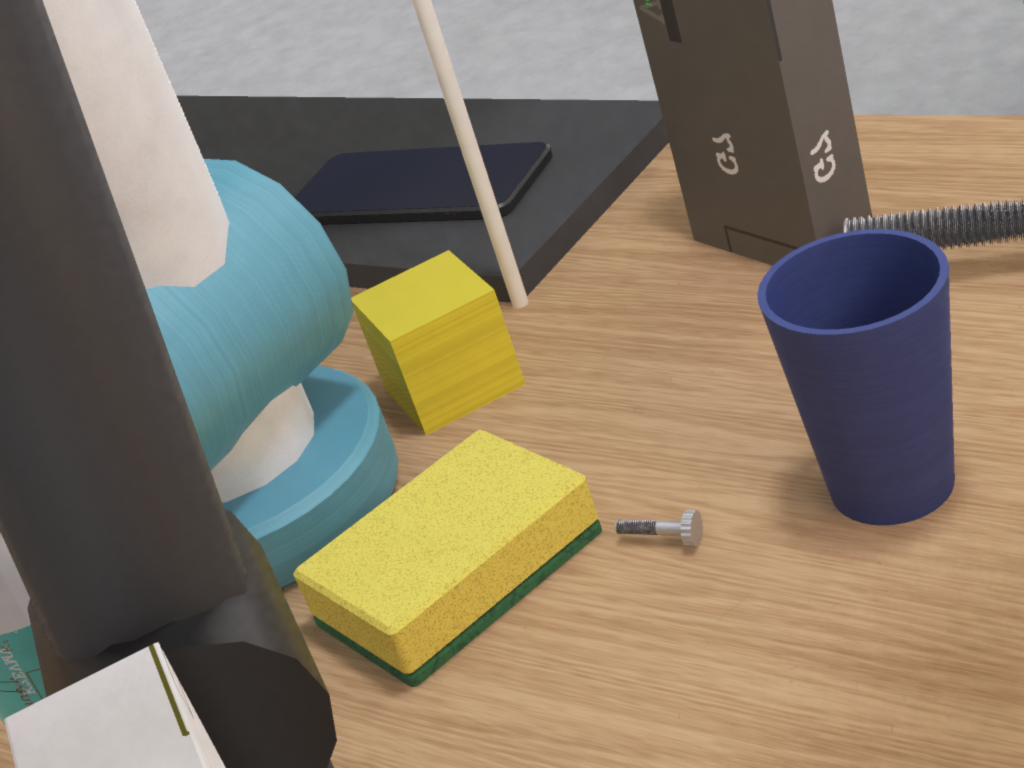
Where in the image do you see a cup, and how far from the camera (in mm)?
(872, 371), 579 mm

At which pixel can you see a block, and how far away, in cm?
[438, 341], 74.8 cm

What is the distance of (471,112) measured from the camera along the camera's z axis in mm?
1011

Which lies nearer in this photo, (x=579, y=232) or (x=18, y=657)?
(x=18, y=657)

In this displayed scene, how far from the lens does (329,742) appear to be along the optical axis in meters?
0.453

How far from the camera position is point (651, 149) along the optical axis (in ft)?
3.036

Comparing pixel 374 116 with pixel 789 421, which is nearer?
pixel 789 421

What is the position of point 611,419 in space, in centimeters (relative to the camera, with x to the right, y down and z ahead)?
(4.4, 1.6, 73.5)

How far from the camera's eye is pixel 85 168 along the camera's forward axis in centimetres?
38.6

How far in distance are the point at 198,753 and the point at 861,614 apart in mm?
301

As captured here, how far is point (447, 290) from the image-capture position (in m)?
0.760

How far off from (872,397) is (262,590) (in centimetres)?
23.8

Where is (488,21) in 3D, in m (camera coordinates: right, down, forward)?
(-0.051, -0.790, 3.641)

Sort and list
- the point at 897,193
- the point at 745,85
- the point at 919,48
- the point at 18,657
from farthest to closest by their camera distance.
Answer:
the point at 919,48
the point at 897,193
the point at 745,85
the point at 18,657

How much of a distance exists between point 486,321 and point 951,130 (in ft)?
0.920

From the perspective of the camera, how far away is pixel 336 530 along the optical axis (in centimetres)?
69.9

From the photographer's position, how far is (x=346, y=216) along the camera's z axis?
92.7 centimetres

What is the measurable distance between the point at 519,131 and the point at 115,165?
38.5cm

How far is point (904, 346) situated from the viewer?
0.575 m
